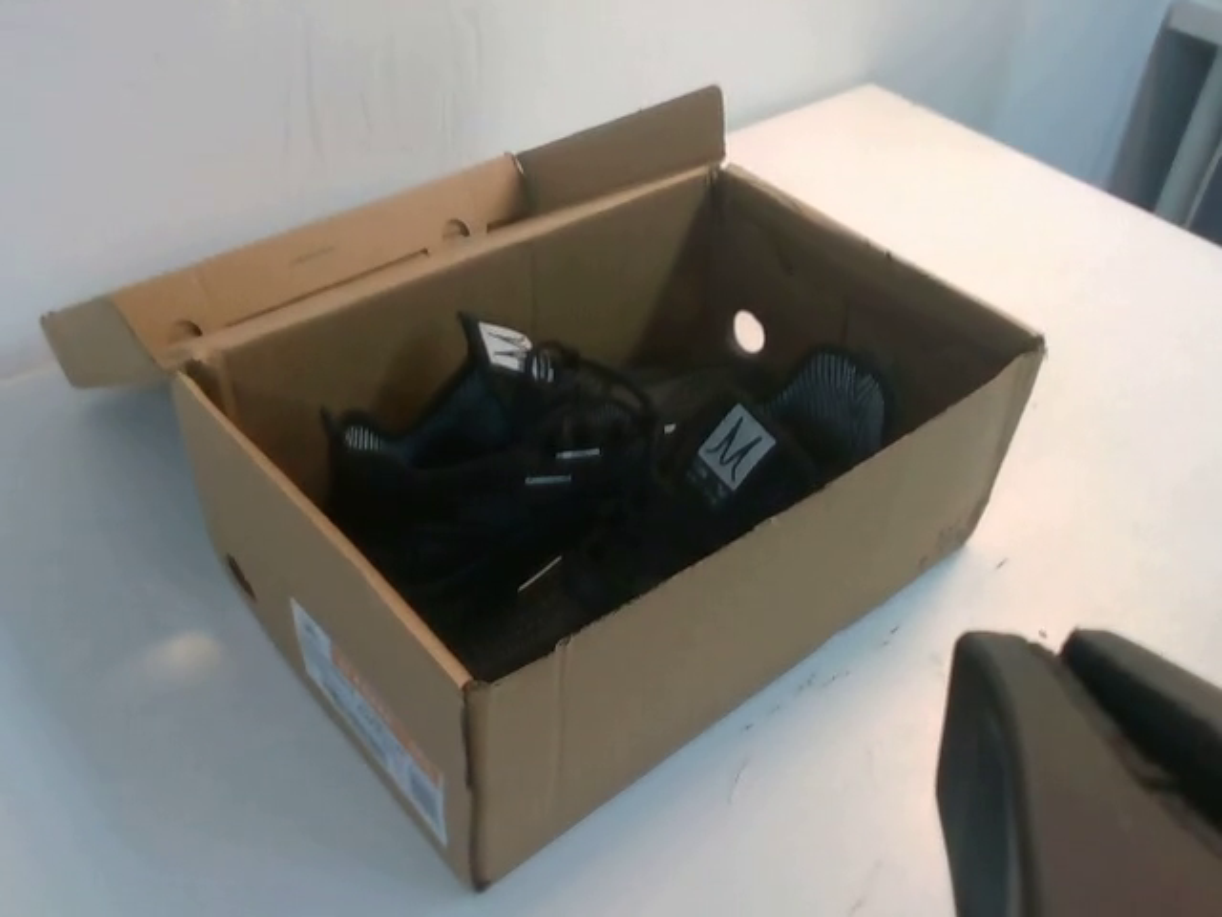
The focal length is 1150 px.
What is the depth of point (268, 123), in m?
0.695
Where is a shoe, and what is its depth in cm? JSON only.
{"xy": [764, 428], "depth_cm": 47.6}
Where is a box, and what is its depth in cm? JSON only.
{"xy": [726, 629], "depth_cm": 45.8}
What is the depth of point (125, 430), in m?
0.643
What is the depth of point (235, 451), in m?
0.452
